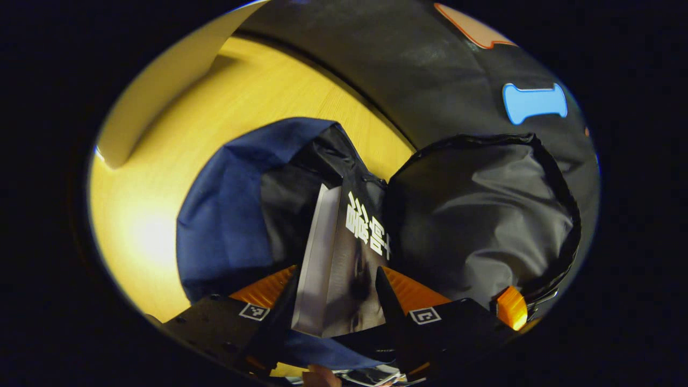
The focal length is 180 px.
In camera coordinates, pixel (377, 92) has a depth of 35.7 centimetres.
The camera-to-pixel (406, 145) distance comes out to 54.1 centimetres.
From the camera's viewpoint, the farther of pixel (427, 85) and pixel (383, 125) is pixel (383, 125).
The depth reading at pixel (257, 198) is 16.9 centimetres.
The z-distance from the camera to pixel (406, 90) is 32.1 centimetres.
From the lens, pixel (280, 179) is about 18.9 centimetres away.
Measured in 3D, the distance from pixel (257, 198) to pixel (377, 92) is 39.2 centimetres.
